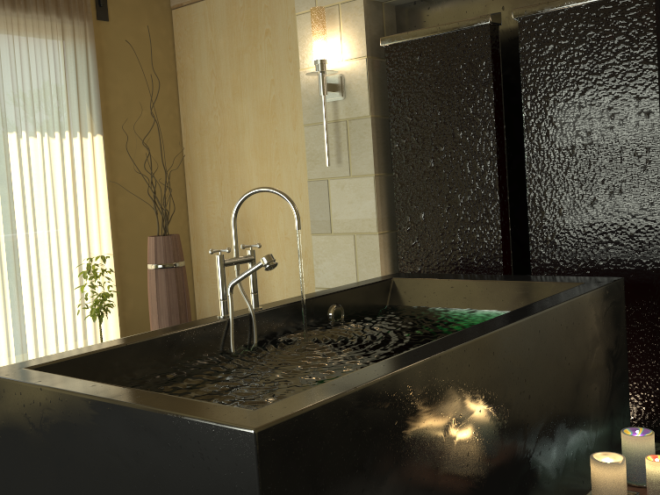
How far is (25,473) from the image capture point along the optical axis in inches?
79.3

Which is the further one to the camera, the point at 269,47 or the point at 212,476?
the point at 269,47

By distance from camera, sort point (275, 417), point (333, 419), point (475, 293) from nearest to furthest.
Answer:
point (275, 417) < point (333, 419) < point (475, 293)

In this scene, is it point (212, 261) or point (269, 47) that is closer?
point (269, 47)

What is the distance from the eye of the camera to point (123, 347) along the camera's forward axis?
94.7 inches

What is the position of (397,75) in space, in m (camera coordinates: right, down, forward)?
(0.34, -0.88, 3.99)

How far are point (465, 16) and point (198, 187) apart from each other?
2.28 m

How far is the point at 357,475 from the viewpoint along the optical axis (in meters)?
1.72

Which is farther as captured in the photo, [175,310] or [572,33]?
[175,310]

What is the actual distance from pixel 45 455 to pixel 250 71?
3.51 metres

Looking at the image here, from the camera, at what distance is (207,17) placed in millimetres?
5205

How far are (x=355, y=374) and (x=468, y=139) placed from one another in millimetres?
2199

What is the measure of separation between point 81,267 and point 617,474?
3495mm

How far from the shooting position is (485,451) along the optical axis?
7.23 feet

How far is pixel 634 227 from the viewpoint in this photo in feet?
11.0

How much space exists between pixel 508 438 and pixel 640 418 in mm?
1396

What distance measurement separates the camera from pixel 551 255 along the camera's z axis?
11.8 feet

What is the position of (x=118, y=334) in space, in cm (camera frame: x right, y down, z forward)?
(-138, 57, 501)

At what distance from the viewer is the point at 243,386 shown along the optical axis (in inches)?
87.8

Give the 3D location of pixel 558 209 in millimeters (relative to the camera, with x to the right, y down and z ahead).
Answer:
(1027, -172, 3556)

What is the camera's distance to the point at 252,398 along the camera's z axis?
2.12 m

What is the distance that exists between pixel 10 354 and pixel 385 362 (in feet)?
10.4

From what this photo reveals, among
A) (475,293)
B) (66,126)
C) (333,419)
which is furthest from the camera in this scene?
(66,126)
